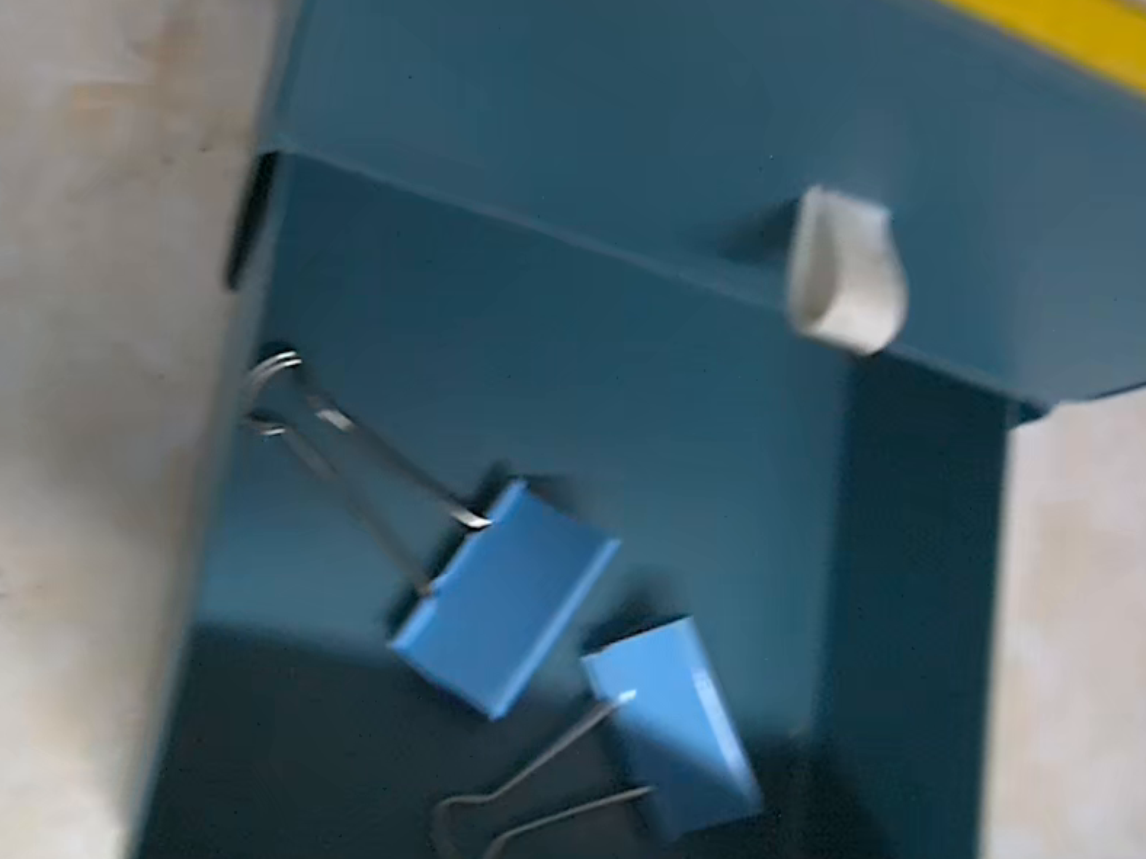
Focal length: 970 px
Prompt: Moving your eyes upward from the bottom of the picture, which do you hit first: the blue binder clip at pixel (x=653, y=688) or the small white handle at pixel (x=848, y=294)?
Response: The blue binder clip.

Prompt: If I flick the small white handle at pixel (x=848, y=294) sideways toward whichever left-or-right border of the image is farthest, does it go left or right?
Response: Left.

Prompt: With the gripper at the image centre, which of its sides is more likely to bump the small white handle at pixel (x=848, y=294), right or left?
Response: Right.

Prompt: When painting this scene from back to front, would the small white handle at pixel (x=848, y=294) be painted before the blue binder clip at pixel (x=653, y=688)?
Response: No.

